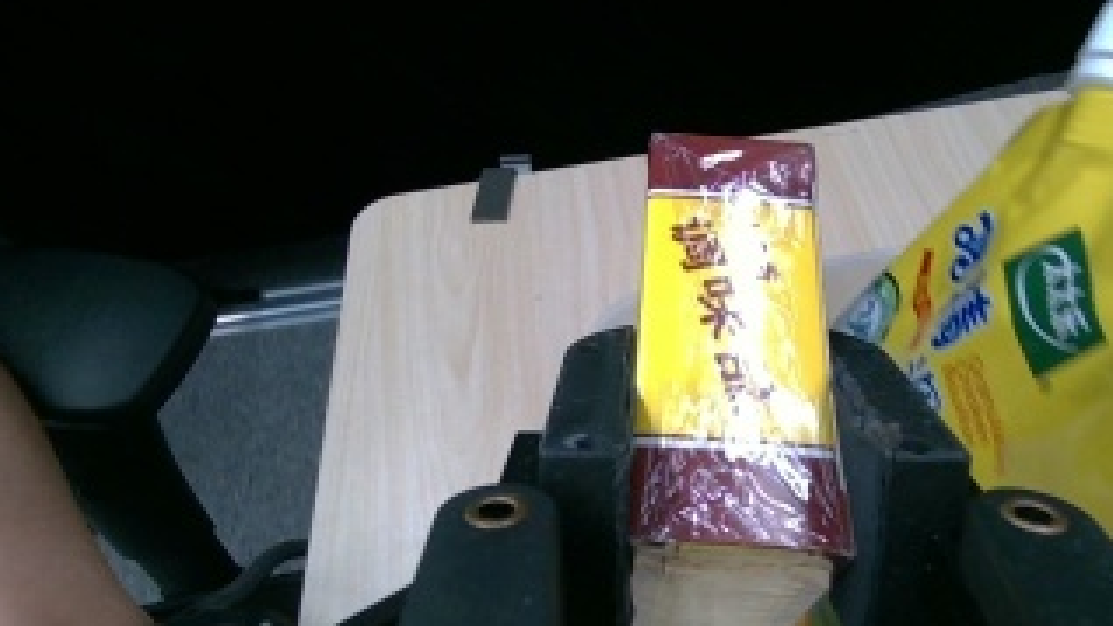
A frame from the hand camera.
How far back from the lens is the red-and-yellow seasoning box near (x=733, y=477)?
Maybe 8.2 cm.

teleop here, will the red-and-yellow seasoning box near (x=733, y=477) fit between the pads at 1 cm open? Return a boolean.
false

